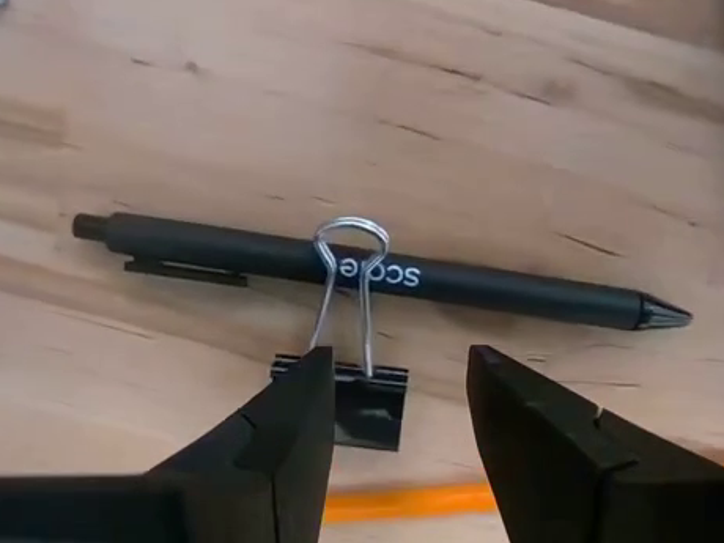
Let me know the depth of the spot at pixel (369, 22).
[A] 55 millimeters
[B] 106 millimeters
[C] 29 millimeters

[B]

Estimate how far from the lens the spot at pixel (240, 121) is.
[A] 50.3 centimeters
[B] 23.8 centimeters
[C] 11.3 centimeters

[C]

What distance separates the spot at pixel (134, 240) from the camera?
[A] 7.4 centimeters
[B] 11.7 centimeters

[B]

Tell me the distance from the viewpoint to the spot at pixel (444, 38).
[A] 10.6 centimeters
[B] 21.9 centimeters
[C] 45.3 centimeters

[A]

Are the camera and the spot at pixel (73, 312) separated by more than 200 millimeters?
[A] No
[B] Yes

[A]

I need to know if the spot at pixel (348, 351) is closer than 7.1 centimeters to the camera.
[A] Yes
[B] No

[B]

